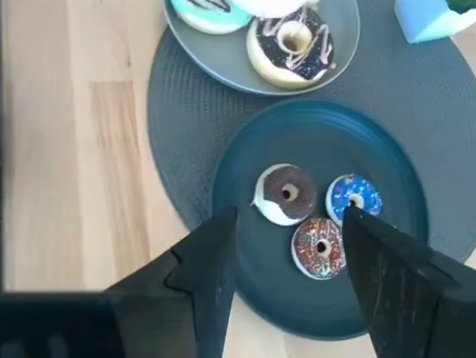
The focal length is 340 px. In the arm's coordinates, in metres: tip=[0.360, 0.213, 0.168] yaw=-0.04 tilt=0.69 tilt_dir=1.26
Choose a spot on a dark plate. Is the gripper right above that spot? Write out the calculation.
Dark plate: pixel (244, 284)
Going straight down, the gripper lands at: (230, 256)
Gap right in the picture ≈ 0.009 m
Gap up in the picture ≈ -0.022 m
Picture right, in the arm's axes = (cos(yaw), sin(yaw)) = (cos(-0.04), sin(-0.04)) = (0.999, -0.040)
Picture up, in the arm's axes = (-sin(yaw), cos(yaw)) = (0.040, 0.999)
Move = gap right · picture right + gap up · picture up = 0.009 · (0.999, -0.040) + (-0.022) · (0.040, 0.999) = (0.008, -0.022) m
Target = tip + move = (0.360, 0.213) + (0.008, -0.022) = (0.368, 0.191) m
Length of the move = √(0.008² + (-0.022)²) = 0.023 m
Lined up (within 0.02 m)? 0.023 ≥ 0.02, so no
